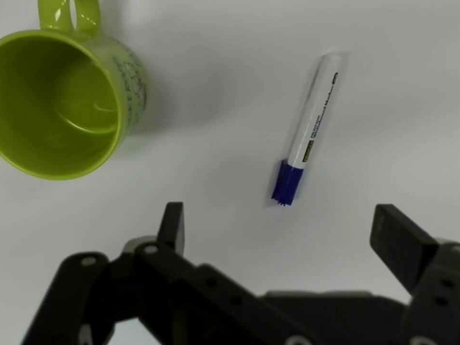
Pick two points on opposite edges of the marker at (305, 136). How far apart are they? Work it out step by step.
True size ≈ 13.2 cm
Edge pixels: (280, 204), (336, 53)
Size in pixels = sqrt((336 - 280)^2 + (204 - 53)^2) = 161 px
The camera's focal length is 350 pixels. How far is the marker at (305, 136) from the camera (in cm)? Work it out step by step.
Depth = focal length * true size / size in pixels = 350 * 13.2 / 161 = 28.7 cm
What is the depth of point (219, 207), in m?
0.33
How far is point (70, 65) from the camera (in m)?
0.27
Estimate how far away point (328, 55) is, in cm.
27.8
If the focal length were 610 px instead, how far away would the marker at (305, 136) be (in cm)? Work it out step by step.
Depth = focal length * true size / size in pixels = 610 * 13.2 / 161 = 50.0 cm
